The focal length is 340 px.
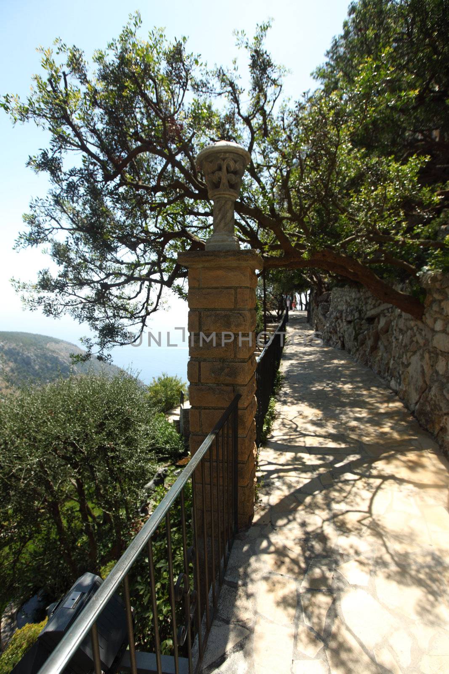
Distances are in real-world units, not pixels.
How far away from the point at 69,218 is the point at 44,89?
1.92 metres

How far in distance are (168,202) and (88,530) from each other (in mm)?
5268

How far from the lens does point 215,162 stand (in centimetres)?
257

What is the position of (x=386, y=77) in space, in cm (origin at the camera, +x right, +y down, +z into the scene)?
(262, -420, 551)

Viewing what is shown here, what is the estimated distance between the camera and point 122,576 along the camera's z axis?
900 mm

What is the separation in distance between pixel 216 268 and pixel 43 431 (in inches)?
157

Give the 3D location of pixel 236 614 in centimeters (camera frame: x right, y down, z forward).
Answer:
(7, 166, 203)

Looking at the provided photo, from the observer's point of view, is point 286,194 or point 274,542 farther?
point 286,194

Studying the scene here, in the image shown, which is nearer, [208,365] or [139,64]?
[208,365]

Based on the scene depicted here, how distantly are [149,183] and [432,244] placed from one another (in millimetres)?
4870

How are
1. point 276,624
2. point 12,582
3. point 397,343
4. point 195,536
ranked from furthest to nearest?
point 397,343, point 12,582, point 276,624, point 195,536

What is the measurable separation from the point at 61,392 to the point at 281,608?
192 inches

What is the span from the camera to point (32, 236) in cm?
605

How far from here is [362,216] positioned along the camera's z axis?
4.96m

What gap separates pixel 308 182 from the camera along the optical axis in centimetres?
541

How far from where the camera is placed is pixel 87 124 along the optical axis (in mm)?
5457

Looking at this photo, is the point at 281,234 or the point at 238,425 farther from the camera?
the point at 281,234

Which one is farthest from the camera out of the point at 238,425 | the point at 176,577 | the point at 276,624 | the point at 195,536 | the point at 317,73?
the point at 317,73

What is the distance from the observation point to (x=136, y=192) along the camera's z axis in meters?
6.10

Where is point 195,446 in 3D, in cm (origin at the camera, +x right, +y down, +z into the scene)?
(-23, 86, 267)

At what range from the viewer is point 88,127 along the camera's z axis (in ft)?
18.0

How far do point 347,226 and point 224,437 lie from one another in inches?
180

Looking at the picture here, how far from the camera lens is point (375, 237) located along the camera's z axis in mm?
5008
